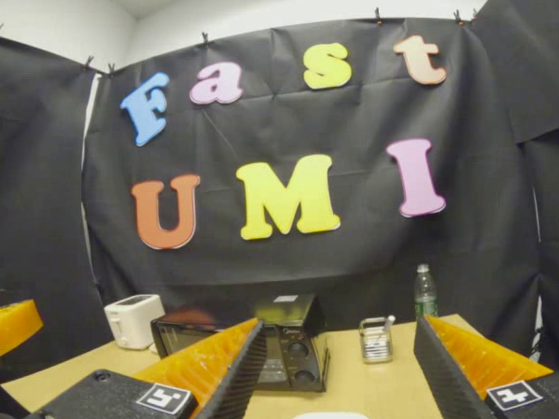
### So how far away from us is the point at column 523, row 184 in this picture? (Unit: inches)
30.8 inches

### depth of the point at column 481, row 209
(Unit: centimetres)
84.9 centimetres

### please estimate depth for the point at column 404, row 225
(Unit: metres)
0.927 metres

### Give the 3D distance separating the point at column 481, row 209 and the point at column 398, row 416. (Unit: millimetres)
807 millimetres

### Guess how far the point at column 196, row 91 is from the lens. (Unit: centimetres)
122.5 centimetres

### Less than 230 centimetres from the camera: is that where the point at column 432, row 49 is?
Yep

